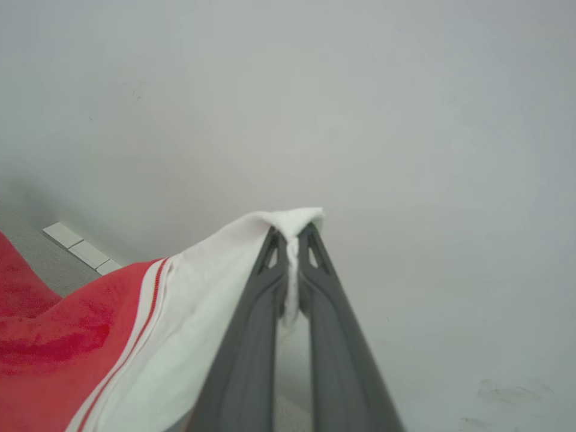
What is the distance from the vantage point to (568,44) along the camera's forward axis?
25.8 centimetres

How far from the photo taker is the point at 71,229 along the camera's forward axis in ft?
2.24

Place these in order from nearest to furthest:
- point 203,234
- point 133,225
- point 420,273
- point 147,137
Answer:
point 420,273 < point 147,137 < point 203,234 < point 133,225

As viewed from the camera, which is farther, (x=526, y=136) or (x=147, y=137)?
(x=147, y=137)

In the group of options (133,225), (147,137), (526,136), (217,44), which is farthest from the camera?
(133,225)

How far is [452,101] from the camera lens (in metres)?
0.31

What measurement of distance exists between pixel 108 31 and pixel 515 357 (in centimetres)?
78.6

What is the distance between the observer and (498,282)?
0.39 metres

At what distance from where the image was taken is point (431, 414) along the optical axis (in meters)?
0.55

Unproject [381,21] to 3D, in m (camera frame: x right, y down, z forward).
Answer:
(0.099, -0.206, 0.302)

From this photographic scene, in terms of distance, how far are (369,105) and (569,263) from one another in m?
0.32

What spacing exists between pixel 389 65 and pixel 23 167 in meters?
0.79

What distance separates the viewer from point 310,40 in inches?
13.17

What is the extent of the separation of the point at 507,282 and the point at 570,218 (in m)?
0.11

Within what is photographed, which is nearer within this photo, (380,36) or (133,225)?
(380,36)

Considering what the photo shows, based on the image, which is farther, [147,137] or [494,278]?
[147,137]

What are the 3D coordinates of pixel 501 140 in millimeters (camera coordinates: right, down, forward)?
(237, -84, 316)

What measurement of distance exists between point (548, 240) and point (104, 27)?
671 mm

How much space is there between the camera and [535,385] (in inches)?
17.42

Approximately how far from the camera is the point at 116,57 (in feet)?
1.42

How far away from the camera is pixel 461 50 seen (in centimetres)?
29.0

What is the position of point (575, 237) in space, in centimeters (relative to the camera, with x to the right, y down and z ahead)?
(34.2, 2.6, 33.3)

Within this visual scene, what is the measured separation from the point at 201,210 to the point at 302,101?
260 millimetres
